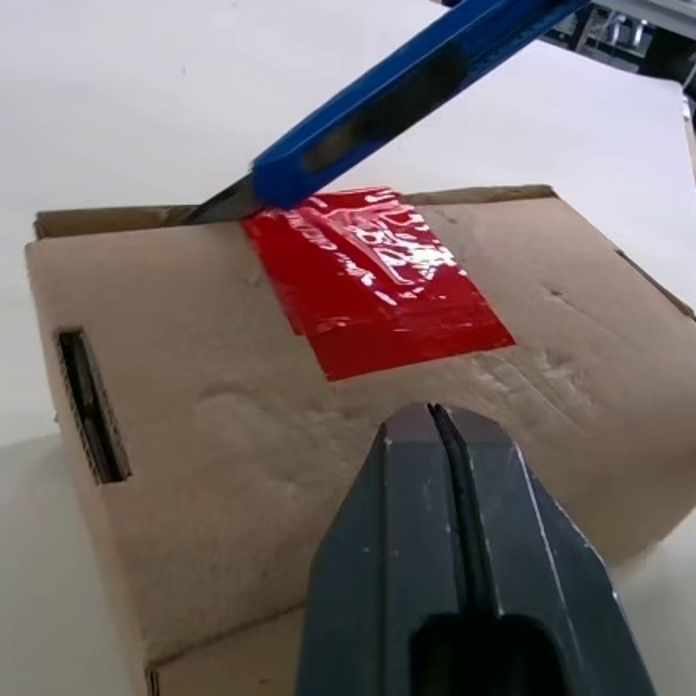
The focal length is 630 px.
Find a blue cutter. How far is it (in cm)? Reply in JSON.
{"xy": [480, 32], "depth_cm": 11.7}
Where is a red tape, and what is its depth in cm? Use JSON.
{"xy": [367, 284], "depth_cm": 13.5}
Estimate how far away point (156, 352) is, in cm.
10.9
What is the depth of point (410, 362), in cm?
12.2
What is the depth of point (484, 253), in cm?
15.4
